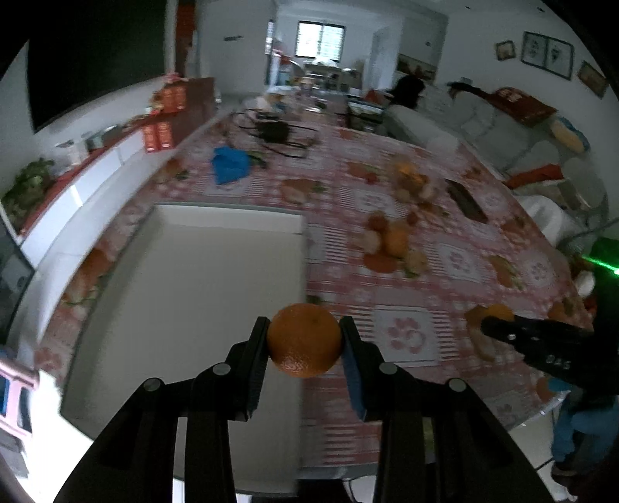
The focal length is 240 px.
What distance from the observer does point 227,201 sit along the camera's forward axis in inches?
13.61

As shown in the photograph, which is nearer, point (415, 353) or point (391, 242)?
point (415, 353)

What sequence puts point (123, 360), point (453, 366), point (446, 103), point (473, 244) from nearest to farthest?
point (123, 360) → point (453, 366) → point (473, 244) → point (446, 103)

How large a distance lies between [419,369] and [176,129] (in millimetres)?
2373

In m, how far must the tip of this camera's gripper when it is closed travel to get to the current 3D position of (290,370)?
0.037

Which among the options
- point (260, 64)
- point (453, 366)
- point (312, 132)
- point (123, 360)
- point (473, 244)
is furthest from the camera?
point (260, 64)

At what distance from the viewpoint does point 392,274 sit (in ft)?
0.922

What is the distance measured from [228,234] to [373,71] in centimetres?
586.6

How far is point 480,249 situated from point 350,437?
38.3cm

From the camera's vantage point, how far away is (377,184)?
433 millimetres

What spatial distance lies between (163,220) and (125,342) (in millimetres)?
180

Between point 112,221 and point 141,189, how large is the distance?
3.10 inches

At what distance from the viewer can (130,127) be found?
1.428 m

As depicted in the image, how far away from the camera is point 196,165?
41.4 centimetres

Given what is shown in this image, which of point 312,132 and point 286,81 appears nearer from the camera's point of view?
point 312,132

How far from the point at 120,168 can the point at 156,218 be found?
1.861 m

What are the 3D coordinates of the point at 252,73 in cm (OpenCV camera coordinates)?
(-92.7, -347.1, 324.4)

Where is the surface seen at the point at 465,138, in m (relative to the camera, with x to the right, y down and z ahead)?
(1.481, -1.151, 1.579)

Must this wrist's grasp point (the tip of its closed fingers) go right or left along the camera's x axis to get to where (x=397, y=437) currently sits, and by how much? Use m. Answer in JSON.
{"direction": "right", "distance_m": 0.025}

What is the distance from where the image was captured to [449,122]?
70.21 inches

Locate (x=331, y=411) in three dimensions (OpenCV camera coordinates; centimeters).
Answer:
(2.3, 12.2, 17.1)

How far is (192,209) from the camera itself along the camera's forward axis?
0.288 meters

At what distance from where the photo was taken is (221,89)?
11.027 ft

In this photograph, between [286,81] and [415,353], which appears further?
[286,81]

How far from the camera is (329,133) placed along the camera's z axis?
0.613m

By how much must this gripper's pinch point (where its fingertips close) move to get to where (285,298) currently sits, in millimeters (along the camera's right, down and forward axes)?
(-18, 0, 109)

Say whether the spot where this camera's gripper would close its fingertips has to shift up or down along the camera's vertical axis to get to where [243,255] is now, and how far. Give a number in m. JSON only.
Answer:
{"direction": "up", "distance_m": 0.045}
